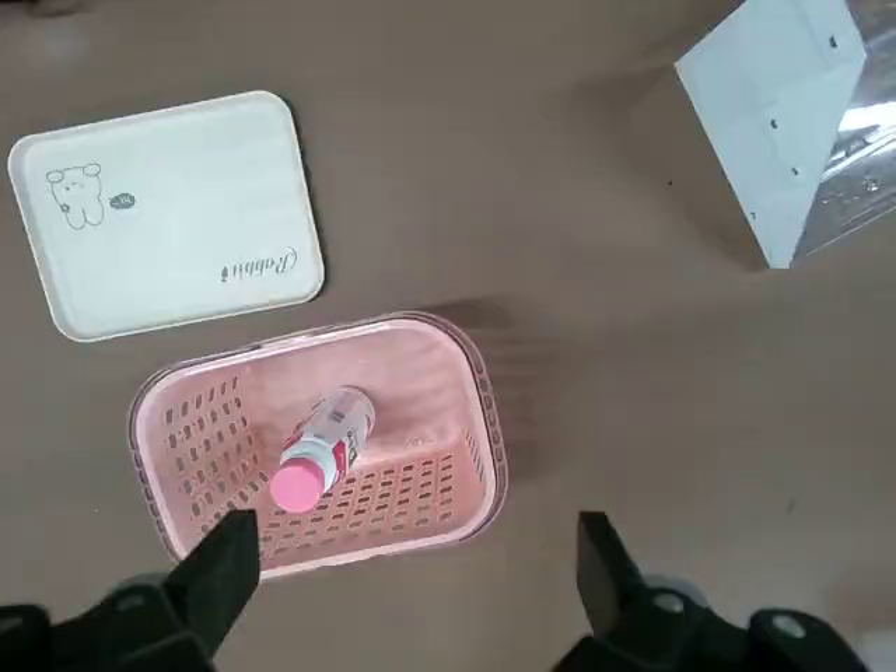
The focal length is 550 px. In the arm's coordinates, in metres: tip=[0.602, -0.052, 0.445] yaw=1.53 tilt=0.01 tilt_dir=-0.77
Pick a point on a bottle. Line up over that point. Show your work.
Bottle: pixel (318, 454)
Going straight down, the gripper lands at: (453, 334)
Offset right in the picture ≈ -0.104 m
Offset up in the picture ≈ -0.075 m
Picture right, in the arm's axes = (cos(yaw), sin(yaw)) = (cos(1.53), sin(1.53)) = (0.041, 0.999)
Picture up, in the arm's axes = (-sin(yaw), cos(yaw)) = (-0.999, 0.041)
Move = offset right × picture right + offset up × picture up = -0.104 × (0.041, 0.999) + (-0.075) × (-0.999, 0.041) = (0.071, -0.107) m
New position = tip + move = (0.602, -0.052) + (0.071, -0.107) = (0.673, -0.159) m
Distance to move = √(0.071² + (-0.107)²) = 0.128 m
Lined up before the move (within 0.02 m)? 0.128 ≥ 0.02, so no
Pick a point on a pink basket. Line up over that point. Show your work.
Pink basket: pixel (213, 420)
Going straight down, the gripper lands at: (453, 334)
Offset right in the picture ≈ -0.237 m
Offset up in the picture ≈ -0.078 m
Picture right, in the arm's axes = (cos(yaw), sin(yaw)) = (cos(1.53), sin(1.53)) = (0.041, 0.999)
Picture up, in the arm's axes = (-sin(yaw), cos(yaw)) = (-0.999, 0.041)
Move = offset right × picture right + offset up × picture up = -0.237 × (0.041, 0.999) + (-0.078) × (-0.999, 0.041) = (0.068, -0.240) m
New position = tip + move = (0.602, -0.052) + (0.068, -0.240) = (0.670, -0.292) m
Distance to move = √(0.068² + (-0.240)²) = 0.249 m
Lined up before the move (within 0.02 m)? 0.249 ≥ 0.02, so no
